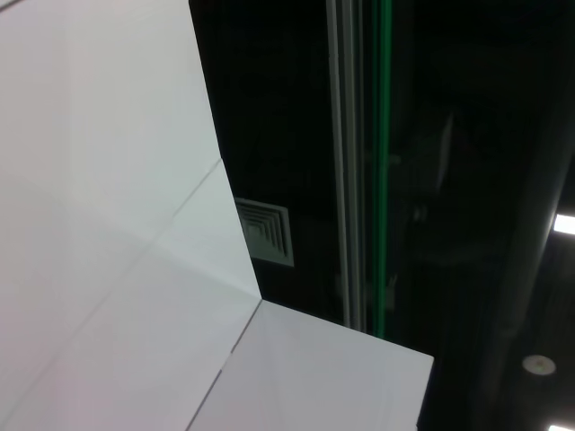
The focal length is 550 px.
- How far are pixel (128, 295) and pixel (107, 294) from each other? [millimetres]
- Approximately 47 millimetres.
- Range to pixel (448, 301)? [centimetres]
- Approximately 321.3 centimetres.
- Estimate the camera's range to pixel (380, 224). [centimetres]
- Approximately 286.9 centimetres.
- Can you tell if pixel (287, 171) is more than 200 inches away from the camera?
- No.
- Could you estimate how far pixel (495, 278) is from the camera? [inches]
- Approximately 117.2 inches.
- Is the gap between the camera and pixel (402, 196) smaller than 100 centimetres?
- No.
